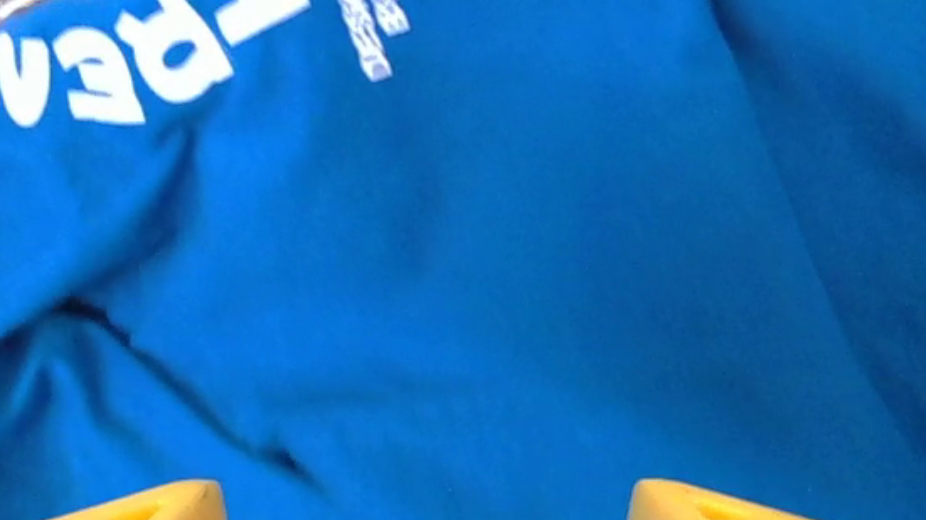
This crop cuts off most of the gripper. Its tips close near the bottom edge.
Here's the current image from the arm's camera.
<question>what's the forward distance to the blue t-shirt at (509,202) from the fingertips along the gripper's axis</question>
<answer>109 mm</answer>
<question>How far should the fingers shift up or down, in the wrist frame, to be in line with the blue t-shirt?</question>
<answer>6 mm up</answer>
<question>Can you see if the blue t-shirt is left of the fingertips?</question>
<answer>no</answer>
